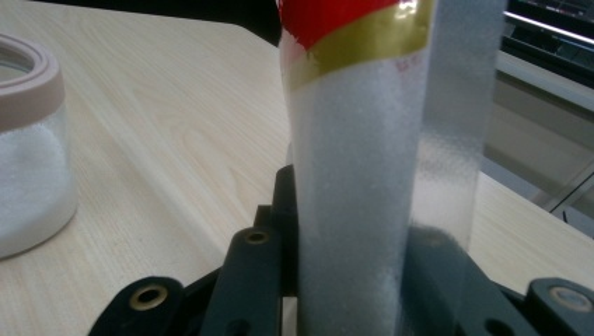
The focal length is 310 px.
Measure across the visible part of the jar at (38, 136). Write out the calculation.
Physical size ~ 10.3 cm
Opposite edges: (38, 45), (38, 244)
Apparent size = 244 - 45 = 199 px
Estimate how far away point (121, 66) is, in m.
0.36
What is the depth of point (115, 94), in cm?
31.2
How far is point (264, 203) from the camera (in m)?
0.25
